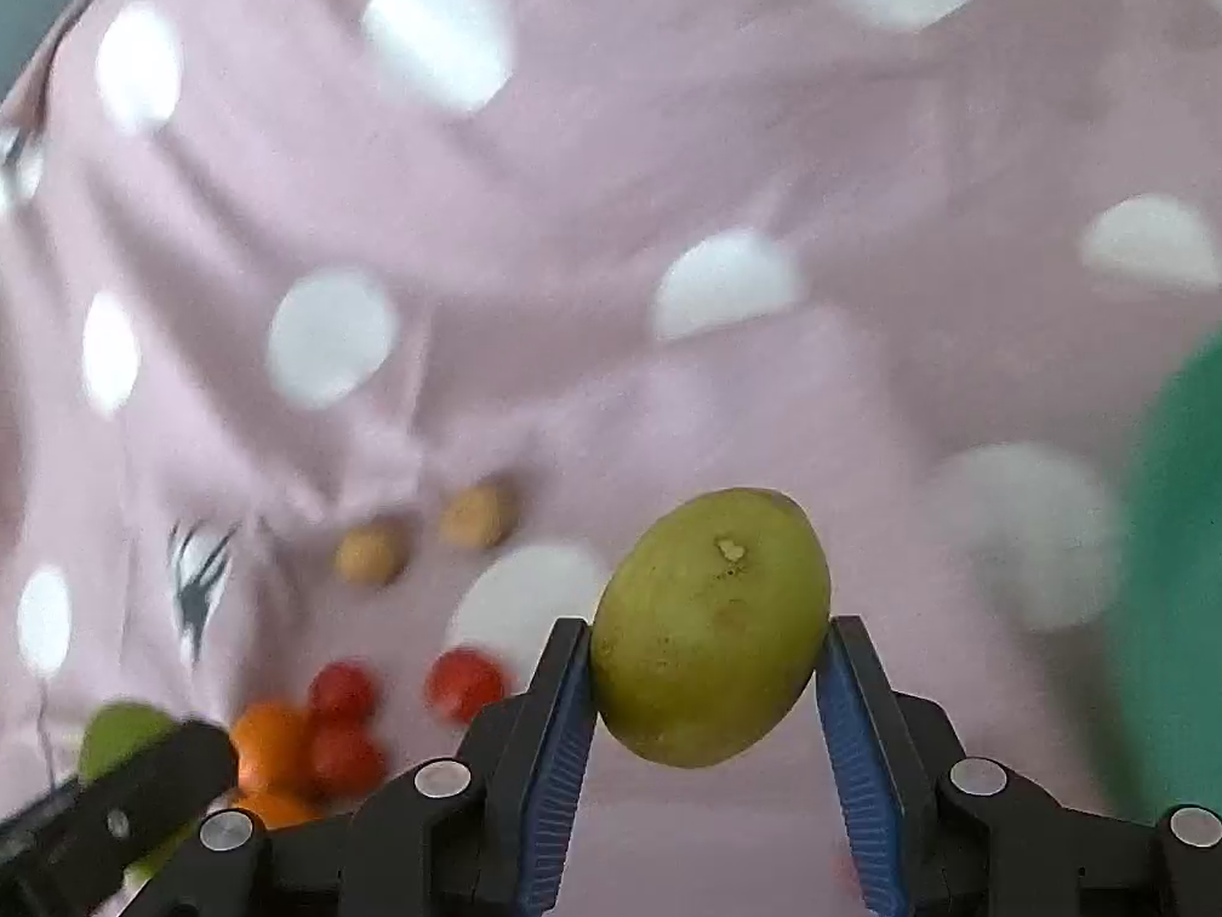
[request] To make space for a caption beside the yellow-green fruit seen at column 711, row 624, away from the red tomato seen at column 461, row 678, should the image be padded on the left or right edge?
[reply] right
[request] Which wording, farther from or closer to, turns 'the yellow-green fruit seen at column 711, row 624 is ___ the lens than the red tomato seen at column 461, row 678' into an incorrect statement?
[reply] farther from
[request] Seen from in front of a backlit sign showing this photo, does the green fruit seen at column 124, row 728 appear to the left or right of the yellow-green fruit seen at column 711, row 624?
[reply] left
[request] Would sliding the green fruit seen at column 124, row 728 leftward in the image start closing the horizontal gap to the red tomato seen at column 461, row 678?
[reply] no
